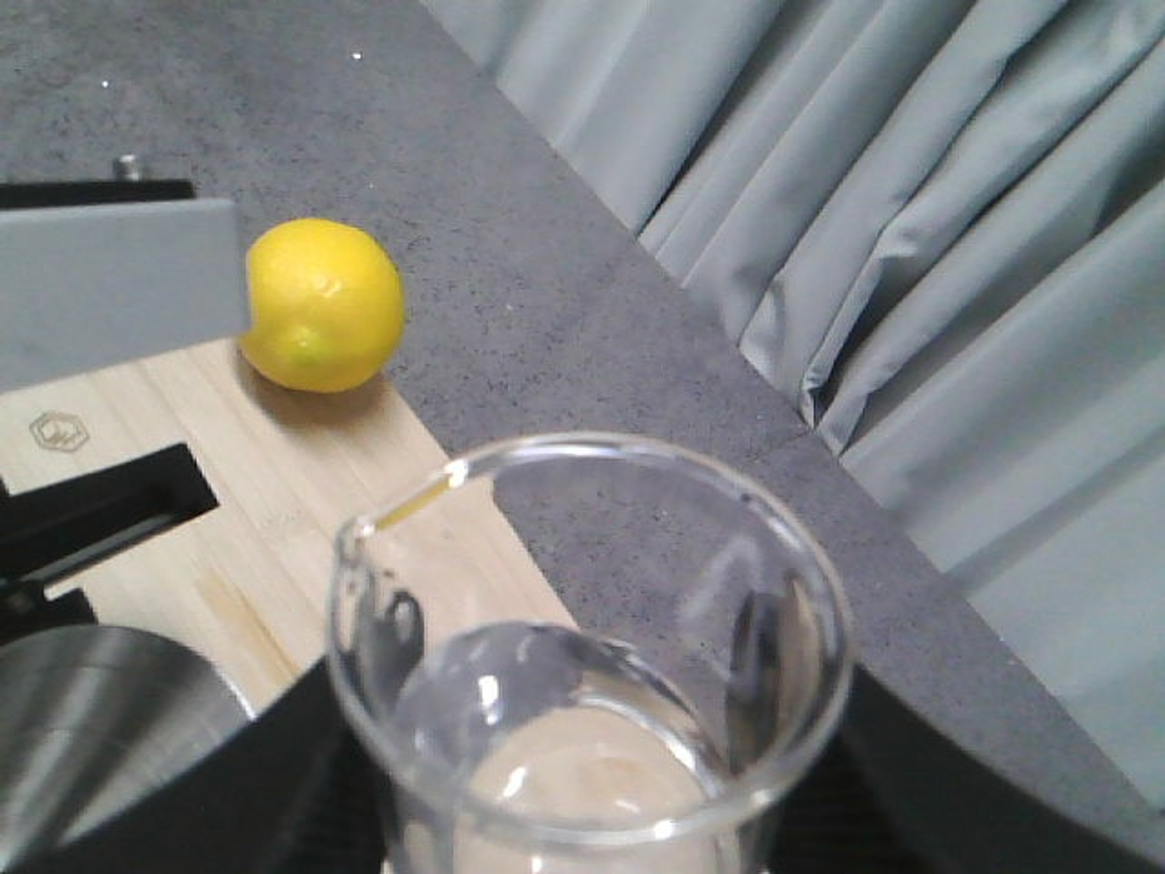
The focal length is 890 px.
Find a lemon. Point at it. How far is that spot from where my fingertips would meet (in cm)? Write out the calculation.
Where the fingertips would meet: pixel (593, 659), depth ≈ 11.7 cm
Lemon: pixel (321, 281), depth ≈ 32.8 cm
Ahead = object depth - fingertip depth = 32.8 - 11.7 = 21.1 cm
Right of the fingertips ≈ -9.9 cm
Down from the fingertips ≈ -8.2 cm
Straight-line distance = sqrt(ahead^2 + right^2 + down^2) = sqrt(21.1^2 + (-9.9)^2 + (-8.2)^2) = 24.7 cm
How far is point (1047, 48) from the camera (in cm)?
51.5
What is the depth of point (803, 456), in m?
0.62
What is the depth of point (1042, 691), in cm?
58.6
